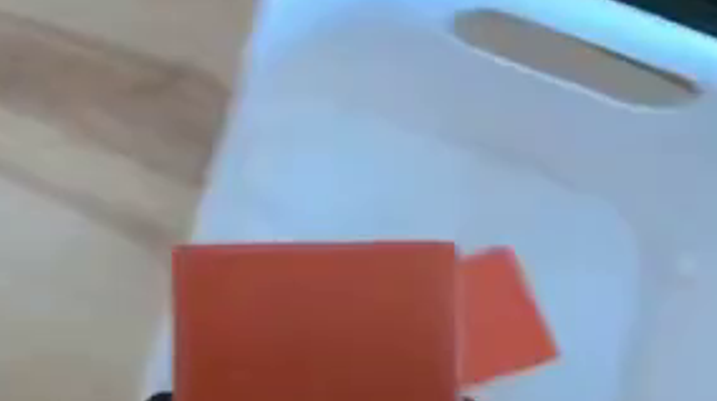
From where this photo was taken, how far away is the surface at [49, 11]? Use centimeters. Digits only.
23.2
Which is at a greater distance from the camera, the surface at [185, 359] or the surface at [26, 283]?
surface at [26, 283]
Is the surface at [142, 364] further away from the camera than the surface at [251, 250]?
Yes.
